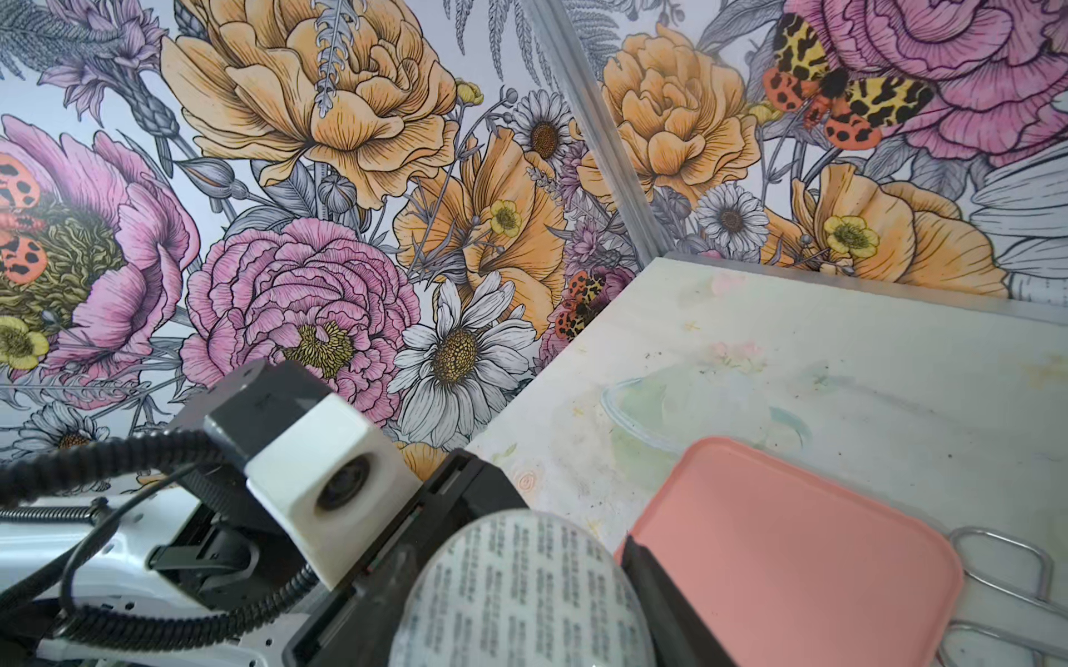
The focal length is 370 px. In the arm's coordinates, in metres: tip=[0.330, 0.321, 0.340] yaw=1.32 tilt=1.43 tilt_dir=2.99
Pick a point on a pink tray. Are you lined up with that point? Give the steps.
Pink tray: pixel (817, 580)
Spot straight below the gripper: (526, 561)
Gap right in the image ≈ 0.074 m
Gap up in the image ≈ 0.103 m (measured in the arm's xy plane; from this camera angle, the point appears below the landing spot)
Image right, in the arm's axes = (cos(yaw), sin(yaw)) = (cos(1.32), sin(1.32)) = (0.248, 0.969)
Image up, in the arm's axes = (-sin(yaw), cos(yaw)) = (-0.969, 0.248)
Move = gap right × image right + gap up × image up = 0.074 × (0.248, 0.969) + 0.103 × (-0.969, 0.248) = (-0.081, 0.097) m
New position = tip + move = (0.330, 0.321) + (-0.081, 0.097) = (0.249, 0.418) m
Length of the move = √((-0.081)² + 0.097²) = 0.126 m
Lined up (within 0.02 m)? 0.126 ≥ 0.02, so no
